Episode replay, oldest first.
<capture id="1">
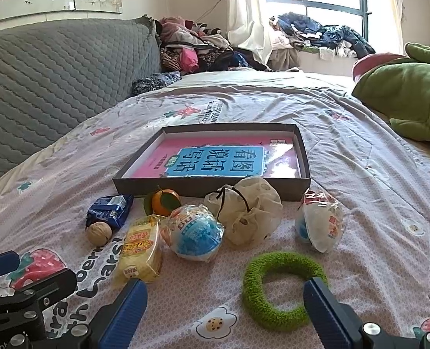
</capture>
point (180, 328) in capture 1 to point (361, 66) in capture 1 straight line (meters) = 0.974
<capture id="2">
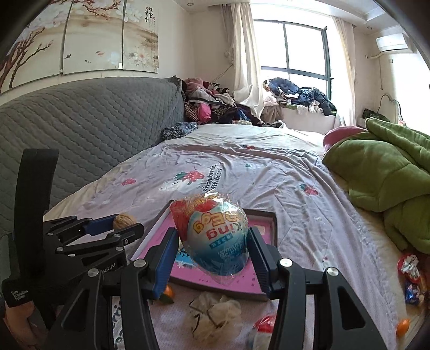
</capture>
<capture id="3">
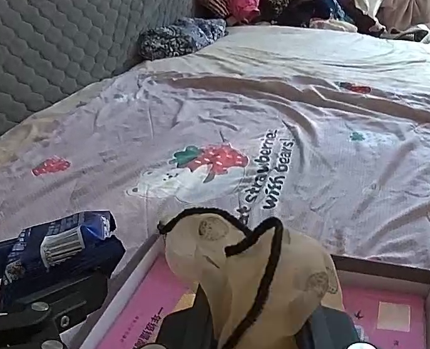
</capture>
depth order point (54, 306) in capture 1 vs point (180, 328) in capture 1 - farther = point (54, 306) in capture 1
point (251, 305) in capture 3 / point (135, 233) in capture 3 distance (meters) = 0.377
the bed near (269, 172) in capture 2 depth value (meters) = 0.620
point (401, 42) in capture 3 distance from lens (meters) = 1.290
